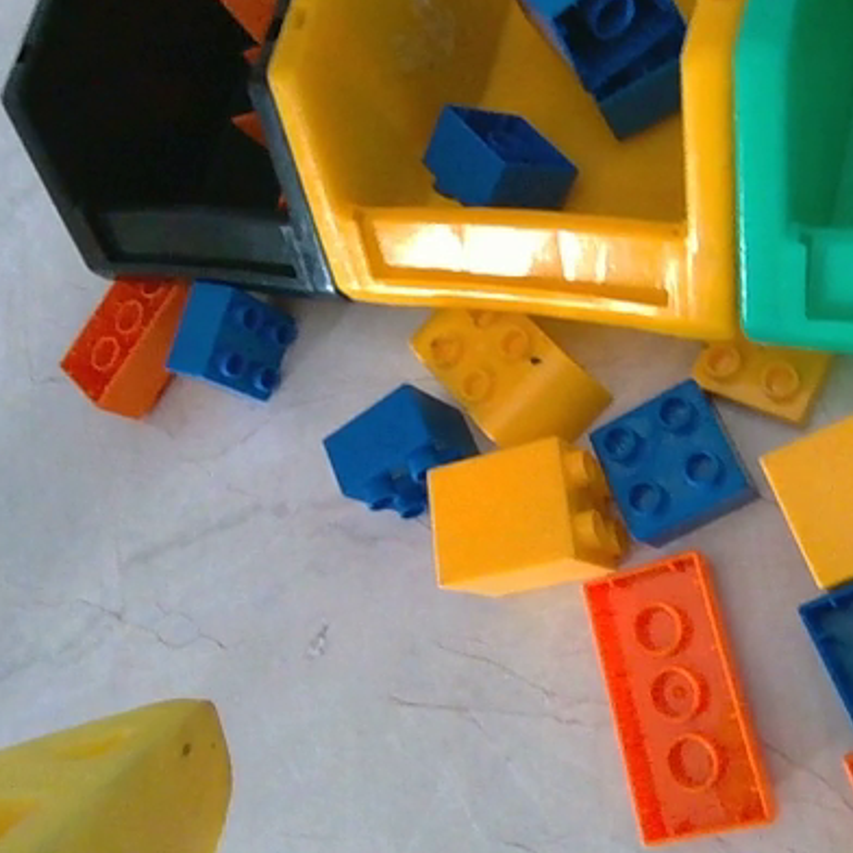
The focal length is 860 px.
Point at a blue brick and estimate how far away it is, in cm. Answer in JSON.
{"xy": [671, 460], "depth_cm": 21.5}
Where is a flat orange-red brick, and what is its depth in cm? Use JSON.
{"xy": [680, 695], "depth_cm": 20.9}
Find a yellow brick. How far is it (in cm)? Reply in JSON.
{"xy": [514, 514], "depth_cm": 21.5}
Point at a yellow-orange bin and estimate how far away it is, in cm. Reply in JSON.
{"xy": [514, 242], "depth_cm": 21.9}
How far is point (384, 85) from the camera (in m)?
0.244
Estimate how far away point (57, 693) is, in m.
0.306
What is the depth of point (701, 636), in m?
0.211
